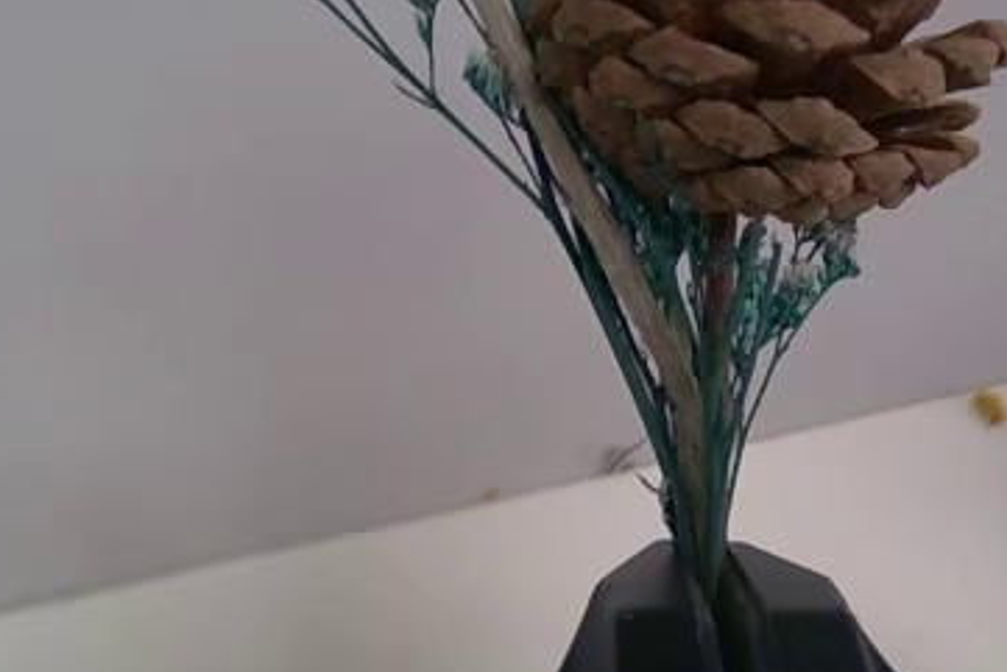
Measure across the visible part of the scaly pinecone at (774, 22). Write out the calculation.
Actual size ≈ 3.4 cm
Edges: (525, 22), (921, 22)
Apparent size = 921 − 525 = 396 px
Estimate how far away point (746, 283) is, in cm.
9.7
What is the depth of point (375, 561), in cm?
28.7
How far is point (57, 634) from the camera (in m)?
0.257
